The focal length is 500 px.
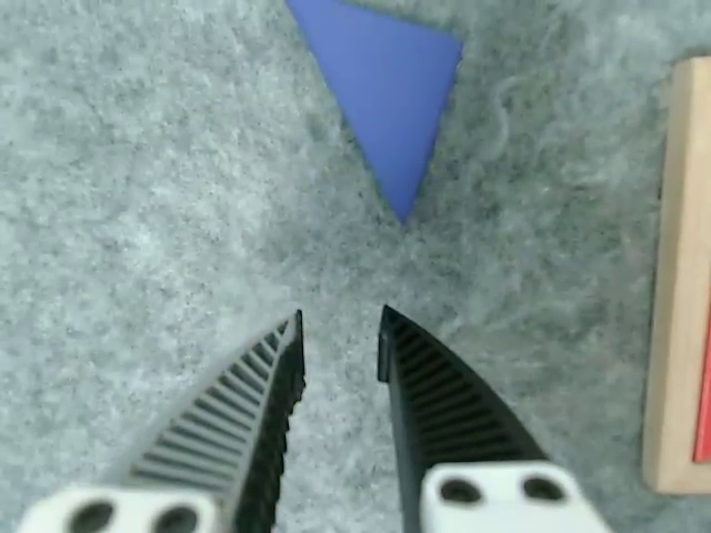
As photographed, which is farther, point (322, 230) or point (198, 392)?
point (322, 230)

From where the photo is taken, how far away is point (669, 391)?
135mm

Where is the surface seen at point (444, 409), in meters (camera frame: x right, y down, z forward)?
(0.017, 0.026, 0.095)

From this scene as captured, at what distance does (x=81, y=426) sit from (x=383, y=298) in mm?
95

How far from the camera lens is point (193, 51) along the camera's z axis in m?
0.128

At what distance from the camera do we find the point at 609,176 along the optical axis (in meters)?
0.132

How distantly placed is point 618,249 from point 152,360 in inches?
5.20

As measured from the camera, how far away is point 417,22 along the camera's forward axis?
127mm

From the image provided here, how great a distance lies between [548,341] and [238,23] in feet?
0.385

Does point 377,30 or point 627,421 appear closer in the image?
point 377,30

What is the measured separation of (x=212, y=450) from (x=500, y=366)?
0.286 feet

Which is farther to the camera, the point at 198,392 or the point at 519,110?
the point at 519,110

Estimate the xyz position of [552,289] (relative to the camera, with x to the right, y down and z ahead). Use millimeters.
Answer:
(54, 5, 138)

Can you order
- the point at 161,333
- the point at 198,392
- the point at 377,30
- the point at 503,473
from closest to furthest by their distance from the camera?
the point at 503,473, the point at 198,392, the point at 377,30, the point at 161,333

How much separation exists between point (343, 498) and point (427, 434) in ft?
0.242

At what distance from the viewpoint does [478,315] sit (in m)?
0.139

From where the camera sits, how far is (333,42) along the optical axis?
0.395 ft

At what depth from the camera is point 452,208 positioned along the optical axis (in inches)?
5.28

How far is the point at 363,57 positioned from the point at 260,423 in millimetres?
86

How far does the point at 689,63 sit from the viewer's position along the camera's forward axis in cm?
12.2

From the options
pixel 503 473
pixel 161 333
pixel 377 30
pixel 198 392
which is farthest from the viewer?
pixel 161 333

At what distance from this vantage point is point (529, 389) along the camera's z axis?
0.143 m

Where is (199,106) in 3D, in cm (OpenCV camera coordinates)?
(-4.0, -4.2, 13.0)
